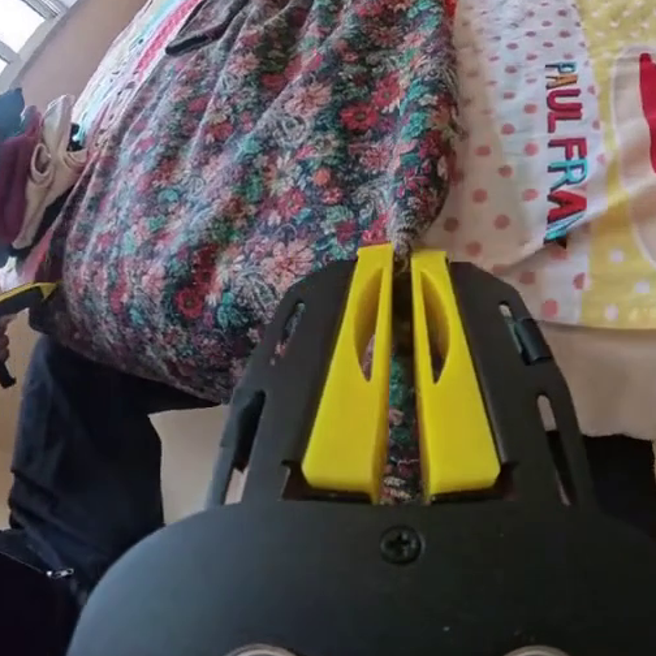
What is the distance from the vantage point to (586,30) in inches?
7.20

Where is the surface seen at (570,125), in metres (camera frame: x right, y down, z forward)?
(0.154, -0.127, 0.175)

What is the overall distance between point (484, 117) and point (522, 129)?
0.031 meters

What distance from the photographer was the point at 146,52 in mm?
756

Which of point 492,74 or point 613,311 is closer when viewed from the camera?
point 613,311

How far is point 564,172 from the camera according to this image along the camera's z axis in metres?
0.172

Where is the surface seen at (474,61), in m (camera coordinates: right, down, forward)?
(0.114, -0.216, 0.228)

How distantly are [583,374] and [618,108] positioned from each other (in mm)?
178

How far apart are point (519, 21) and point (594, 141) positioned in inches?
6.54

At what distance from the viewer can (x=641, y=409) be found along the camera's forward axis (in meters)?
0.156

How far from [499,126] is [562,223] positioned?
0.088 m

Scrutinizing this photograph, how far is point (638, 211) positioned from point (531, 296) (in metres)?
0.080

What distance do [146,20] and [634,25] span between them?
1530 millimetres

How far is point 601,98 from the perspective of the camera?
165 millimetres

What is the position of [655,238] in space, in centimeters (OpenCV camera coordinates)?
(17.4, -4.1, 13.9)

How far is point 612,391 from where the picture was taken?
162 millimetres

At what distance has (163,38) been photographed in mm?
712

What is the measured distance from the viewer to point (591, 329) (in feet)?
0.523

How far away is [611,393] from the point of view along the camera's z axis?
16.2 centimetres
